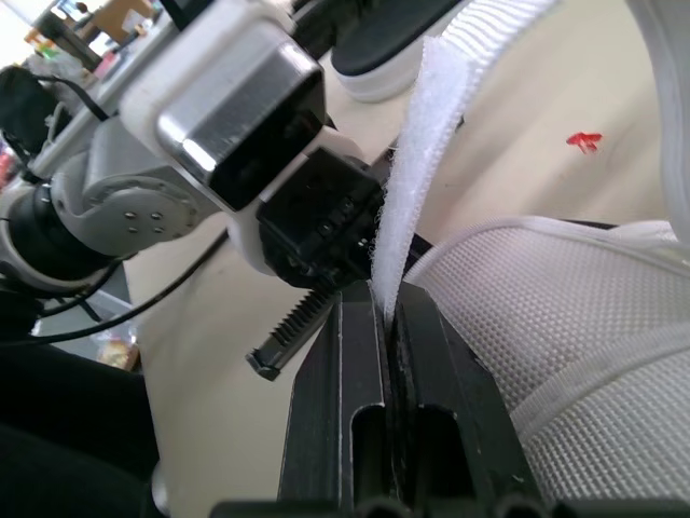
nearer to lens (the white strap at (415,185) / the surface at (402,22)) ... the white strap at (415,185)
